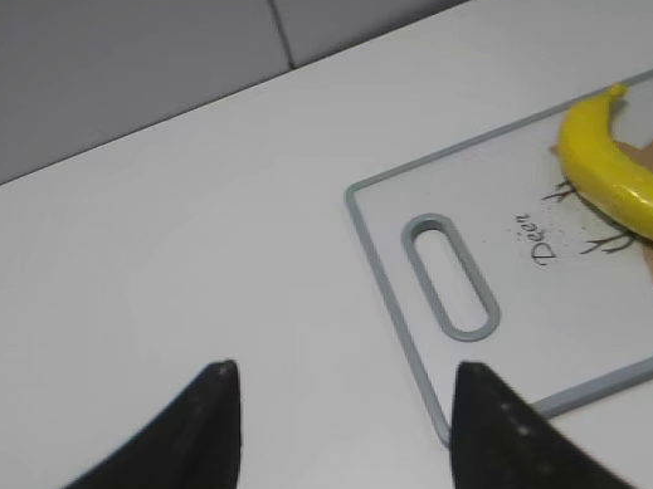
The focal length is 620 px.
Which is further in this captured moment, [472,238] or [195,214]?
[195,214]

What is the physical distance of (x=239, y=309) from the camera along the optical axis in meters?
0.461

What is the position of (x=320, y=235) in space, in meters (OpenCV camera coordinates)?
(-0.005, -0.007, 0.484)

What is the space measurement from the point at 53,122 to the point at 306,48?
259 mm

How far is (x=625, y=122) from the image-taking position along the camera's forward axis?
46.4 cm

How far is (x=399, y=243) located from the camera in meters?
0.452

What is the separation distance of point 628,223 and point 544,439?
34.9 cm

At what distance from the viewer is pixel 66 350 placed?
0.481 metres

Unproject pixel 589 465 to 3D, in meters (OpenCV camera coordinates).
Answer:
(0.035, 0.029, 0.082)

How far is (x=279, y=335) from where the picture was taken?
438 mm

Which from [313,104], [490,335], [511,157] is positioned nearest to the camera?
[490,335]

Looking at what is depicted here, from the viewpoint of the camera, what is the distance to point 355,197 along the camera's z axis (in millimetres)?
491

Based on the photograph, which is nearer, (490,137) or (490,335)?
(490,335)

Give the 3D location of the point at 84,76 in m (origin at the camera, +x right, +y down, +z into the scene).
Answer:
(-0.226, -0.158, 0.585)

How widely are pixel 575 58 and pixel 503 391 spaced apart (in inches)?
19.76

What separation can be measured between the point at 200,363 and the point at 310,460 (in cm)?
11.2

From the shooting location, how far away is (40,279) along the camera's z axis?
1.762ft

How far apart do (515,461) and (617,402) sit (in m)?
0.310

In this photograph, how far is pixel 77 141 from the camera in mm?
630

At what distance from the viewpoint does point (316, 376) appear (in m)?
0.410

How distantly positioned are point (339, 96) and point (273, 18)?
99mm

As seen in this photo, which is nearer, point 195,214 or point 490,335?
point 490,335

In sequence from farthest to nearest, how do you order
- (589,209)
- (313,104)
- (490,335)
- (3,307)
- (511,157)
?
(313,104)
(3,307)
(511,157)
(589,209)
(490,335)
